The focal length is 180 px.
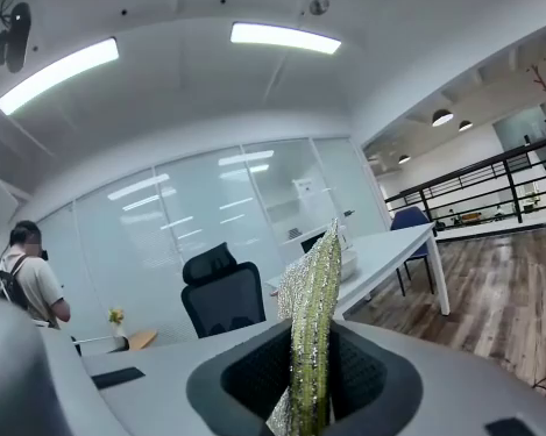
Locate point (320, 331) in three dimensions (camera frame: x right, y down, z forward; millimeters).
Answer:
(22, 58, 77)

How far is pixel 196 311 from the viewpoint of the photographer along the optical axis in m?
0.934

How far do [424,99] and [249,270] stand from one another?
9.718ft

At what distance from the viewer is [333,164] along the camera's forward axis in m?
2.617

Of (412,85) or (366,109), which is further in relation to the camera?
(366,109)

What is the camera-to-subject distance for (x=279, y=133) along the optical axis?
2.443 metres

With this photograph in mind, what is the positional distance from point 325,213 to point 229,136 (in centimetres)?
164.1

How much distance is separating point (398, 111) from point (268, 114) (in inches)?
77.10

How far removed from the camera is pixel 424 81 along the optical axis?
150.6 cm

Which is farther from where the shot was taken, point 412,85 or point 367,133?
point 367,133

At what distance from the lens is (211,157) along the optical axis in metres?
2.126

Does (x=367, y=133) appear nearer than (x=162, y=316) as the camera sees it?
No

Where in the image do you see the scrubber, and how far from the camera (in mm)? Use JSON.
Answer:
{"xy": [314, 315], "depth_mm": 81}

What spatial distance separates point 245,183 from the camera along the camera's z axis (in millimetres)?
2170

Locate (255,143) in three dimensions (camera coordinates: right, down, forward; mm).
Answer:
(-253, -991, 2315)

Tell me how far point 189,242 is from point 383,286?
226.9 cm

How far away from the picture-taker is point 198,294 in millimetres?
952

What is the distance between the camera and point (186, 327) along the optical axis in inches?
64.06
